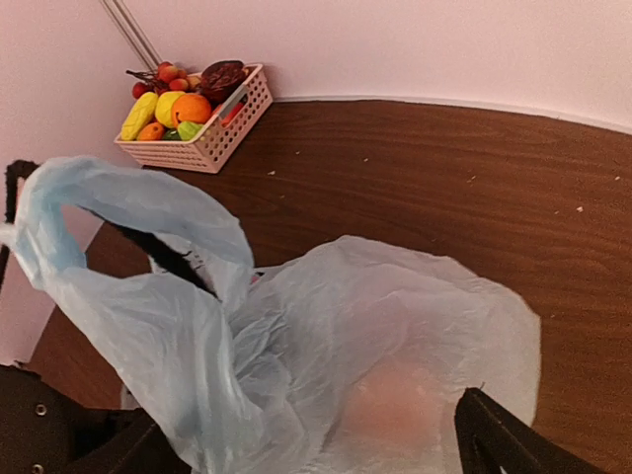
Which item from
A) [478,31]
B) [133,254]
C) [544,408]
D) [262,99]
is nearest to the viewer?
[544,408]

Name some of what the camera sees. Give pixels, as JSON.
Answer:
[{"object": "bag", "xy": [395, 316]}, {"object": "pinkish fruit", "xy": [395, 405]}]

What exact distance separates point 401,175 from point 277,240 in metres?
0.174

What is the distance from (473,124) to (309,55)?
0.953ft

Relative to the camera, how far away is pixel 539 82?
1.215 feet

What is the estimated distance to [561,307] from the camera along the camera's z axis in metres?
0.258

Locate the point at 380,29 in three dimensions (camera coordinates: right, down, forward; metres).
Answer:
(0.087, -0.300, 0.420)

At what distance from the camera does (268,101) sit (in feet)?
1.914

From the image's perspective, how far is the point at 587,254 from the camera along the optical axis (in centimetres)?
27.3

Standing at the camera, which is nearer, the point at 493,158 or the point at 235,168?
the point at 493,158

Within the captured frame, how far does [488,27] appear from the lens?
345 mm

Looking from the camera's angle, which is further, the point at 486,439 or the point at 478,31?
the point at 478,31

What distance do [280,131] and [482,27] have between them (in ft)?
1.158

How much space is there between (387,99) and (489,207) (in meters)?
0.264

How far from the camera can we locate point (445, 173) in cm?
38.7

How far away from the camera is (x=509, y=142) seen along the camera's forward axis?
0.381 metres

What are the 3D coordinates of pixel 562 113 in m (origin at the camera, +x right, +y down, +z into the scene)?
(0.356, -0.180, 0.382)

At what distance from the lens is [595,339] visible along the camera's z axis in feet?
0.750
